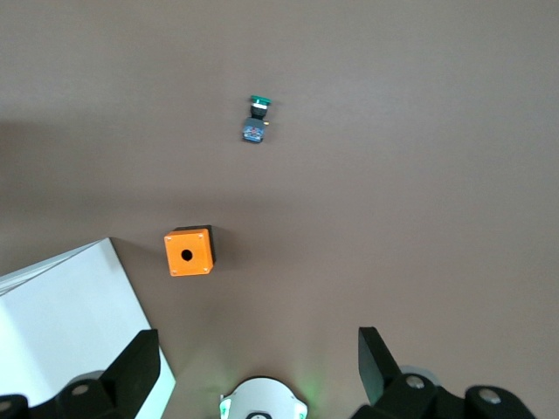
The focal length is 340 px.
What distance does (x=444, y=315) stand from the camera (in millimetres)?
682

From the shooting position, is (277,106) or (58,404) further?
(277,106)

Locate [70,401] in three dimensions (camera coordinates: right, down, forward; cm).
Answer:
(-6.2, 5.6, 9.9)

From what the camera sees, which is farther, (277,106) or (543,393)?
(543,393)

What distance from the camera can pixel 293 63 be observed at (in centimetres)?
59.4

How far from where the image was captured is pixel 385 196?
2.089 feet

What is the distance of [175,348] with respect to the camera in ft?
2.380

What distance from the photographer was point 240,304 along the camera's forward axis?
0.696 metres

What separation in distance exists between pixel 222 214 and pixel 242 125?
0.173 meters

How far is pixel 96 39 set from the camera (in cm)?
60.0

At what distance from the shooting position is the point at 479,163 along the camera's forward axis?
2.022 ft

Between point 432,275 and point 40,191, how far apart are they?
0.793 meters

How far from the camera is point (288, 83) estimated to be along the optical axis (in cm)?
60.2

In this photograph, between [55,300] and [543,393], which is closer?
[55,300]

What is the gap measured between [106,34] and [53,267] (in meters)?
0.412

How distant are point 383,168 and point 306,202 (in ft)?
0.511

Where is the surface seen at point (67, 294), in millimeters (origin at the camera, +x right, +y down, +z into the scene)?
(-326, 128, 511)

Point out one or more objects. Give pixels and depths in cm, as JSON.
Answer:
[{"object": "cabinet", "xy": [71, 324], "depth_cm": 49.7}, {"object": "orange box", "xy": [189, 251], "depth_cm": 62.1}]
